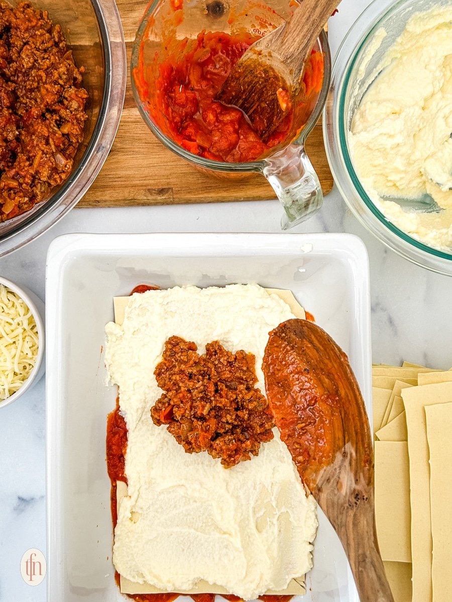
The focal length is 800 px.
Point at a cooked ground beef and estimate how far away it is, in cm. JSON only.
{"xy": [212, 401], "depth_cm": 58.0}
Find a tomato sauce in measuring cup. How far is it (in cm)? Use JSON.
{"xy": [199, 90], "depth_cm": 59.7}
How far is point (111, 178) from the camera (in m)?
0.62
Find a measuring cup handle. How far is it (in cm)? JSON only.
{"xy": [294, 184], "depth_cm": 53.7}
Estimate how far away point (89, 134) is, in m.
0.58
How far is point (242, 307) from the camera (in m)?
0.61
